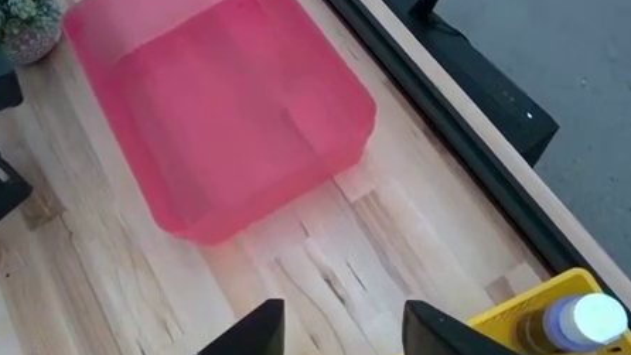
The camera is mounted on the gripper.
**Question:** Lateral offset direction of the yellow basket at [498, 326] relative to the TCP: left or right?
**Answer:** Right.

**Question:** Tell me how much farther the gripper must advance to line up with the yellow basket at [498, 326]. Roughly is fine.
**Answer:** 19 cm.

